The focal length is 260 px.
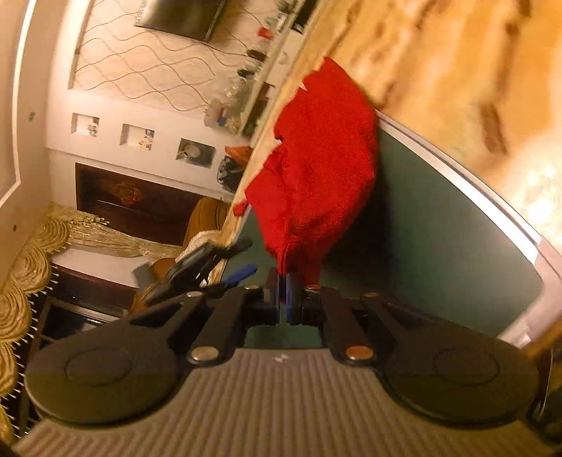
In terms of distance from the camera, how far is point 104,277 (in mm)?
2415

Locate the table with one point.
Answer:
[438, 229]

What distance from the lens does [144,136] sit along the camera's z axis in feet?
7.340

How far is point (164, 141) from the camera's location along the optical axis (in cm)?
229.0

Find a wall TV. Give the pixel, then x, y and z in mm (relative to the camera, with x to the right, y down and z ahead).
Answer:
(183, 15), at (-826, -1649, 1539)

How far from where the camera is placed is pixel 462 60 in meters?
0.096

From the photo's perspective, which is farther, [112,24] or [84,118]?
[84,118]

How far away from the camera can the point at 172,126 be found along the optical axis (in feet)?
7.268

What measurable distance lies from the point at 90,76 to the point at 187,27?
1.151 metres

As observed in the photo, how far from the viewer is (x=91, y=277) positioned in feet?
7.610

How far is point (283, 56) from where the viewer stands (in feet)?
5.565

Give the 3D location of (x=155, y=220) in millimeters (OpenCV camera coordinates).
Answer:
(-1647, 41, 3056)

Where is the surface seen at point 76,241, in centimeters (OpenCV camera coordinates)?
(-247.5, 29.1, 237.5)

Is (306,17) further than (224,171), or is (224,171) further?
(224,171)

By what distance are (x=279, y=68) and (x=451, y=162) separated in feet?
6.537

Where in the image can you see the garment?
(316,168)

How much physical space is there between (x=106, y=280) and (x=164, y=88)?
84.57 inches

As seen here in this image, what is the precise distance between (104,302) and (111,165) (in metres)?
1.663

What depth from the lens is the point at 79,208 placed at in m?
2.635
